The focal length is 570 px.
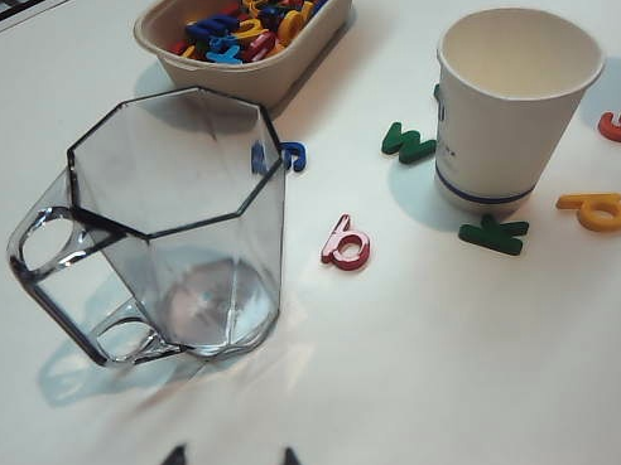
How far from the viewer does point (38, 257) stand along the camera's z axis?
0.311m

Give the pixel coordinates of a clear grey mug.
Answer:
[177, 229]

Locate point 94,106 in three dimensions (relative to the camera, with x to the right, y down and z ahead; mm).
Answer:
(-151, -88, 397)

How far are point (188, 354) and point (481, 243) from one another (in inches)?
6.29

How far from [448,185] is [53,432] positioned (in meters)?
0.230

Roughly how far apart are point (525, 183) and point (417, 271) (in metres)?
0.072

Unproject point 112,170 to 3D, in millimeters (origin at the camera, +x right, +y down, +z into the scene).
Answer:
(-80, -25, 229)

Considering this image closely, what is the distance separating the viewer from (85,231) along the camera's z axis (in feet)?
0.619

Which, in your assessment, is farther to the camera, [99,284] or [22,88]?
[22,88]

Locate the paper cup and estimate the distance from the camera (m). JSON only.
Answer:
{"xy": [510, 103], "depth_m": 0.251}

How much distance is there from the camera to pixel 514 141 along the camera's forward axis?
0.269m

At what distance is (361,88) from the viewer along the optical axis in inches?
15.62

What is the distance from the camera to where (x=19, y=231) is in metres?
0.199

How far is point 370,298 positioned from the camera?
0.287 metres

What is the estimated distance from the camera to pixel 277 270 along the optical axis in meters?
0.245

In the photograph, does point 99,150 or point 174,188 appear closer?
point 99,150

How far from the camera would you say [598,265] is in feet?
0.965

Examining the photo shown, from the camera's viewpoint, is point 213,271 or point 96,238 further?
point 213,271

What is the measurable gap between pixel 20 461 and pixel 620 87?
40.4cm

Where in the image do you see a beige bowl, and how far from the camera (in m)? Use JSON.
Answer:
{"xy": [289, 71], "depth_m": 0.364}
